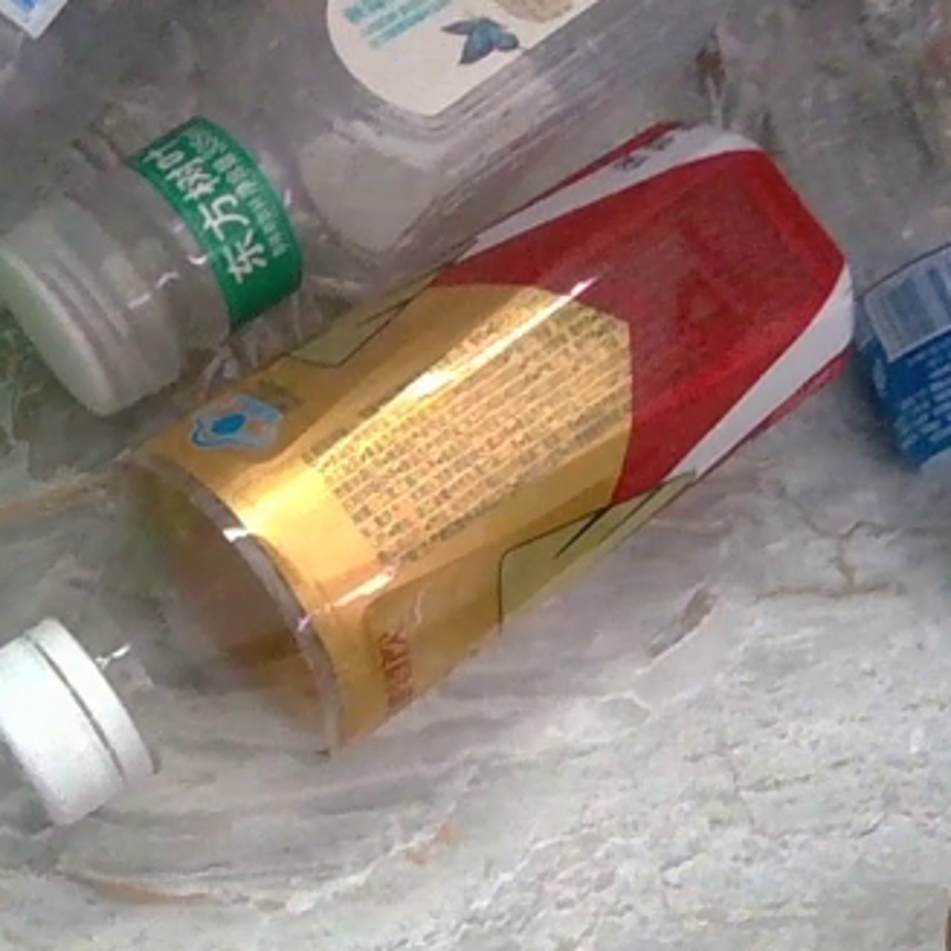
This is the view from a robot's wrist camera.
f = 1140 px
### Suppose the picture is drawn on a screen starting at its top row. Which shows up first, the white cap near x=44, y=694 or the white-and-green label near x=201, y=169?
the white-and-green label

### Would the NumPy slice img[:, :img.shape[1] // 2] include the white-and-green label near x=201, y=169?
yes

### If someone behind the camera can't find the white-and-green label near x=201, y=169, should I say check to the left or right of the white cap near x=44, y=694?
right

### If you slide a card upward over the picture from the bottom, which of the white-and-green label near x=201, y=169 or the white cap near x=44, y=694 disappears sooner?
the white cap

